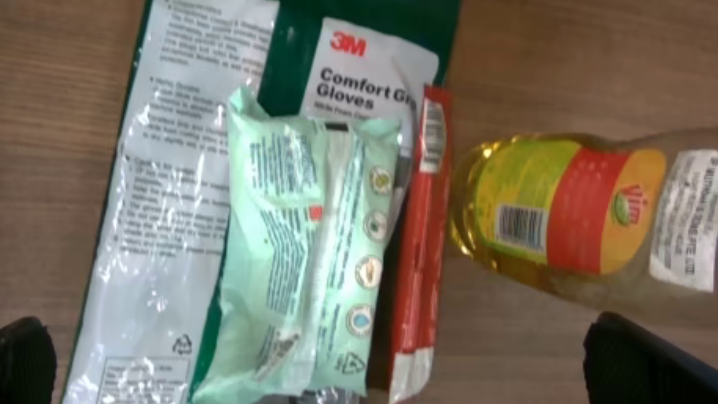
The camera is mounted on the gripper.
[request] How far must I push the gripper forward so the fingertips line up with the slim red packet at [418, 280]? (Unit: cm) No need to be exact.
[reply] ~11 cm
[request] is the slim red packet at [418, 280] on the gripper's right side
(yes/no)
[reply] Yes
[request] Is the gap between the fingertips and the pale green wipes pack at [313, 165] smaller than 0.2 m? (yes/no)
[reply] Yes
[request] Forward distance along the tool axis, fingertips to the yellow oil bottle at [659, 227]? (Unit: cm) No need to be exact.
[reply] ~5 cm
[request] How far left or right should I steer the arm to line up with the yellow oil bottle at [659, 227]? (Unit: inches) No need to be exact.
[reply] 4 in to the right
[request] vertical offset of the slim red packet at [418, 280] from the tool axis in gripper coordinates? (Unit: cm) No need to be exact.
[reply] 8 cm down
